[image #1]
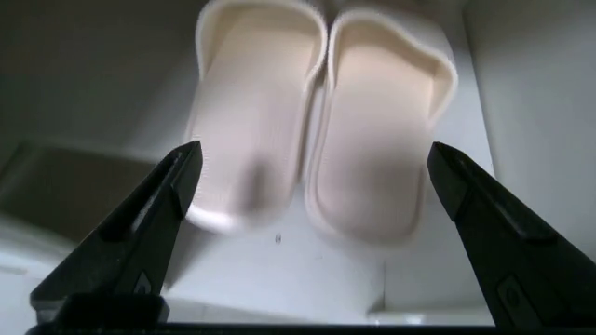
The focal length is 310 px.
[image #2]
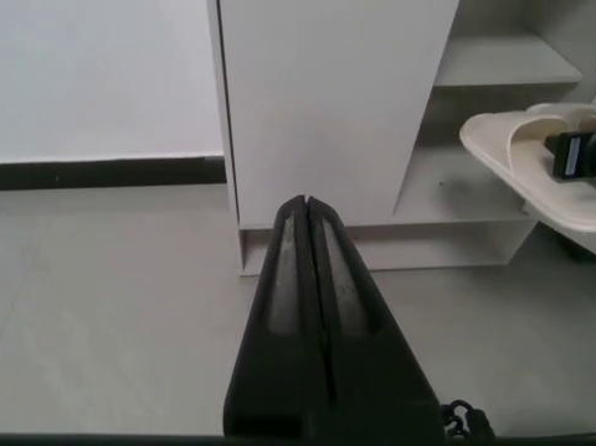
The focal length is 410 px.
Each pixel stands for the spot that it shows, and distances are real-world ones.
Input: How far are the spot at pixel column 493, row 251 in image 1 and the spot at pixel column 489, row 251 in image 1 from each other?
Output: Approximately 0.2cm.
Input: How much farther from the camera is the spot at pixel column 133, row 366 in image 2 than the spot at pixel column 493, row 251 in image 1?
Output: 47.2cm.
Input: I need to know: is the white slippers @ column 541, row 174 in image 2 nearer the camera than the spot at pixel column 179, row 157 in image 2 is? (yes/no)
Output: Yes.
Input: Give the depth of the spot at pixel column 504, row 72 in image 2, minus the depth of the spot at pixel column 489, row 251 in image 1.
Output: 42.3cm.
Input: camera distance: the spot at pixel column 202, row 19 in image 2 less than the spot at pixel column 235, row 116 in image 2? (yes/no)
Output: No.
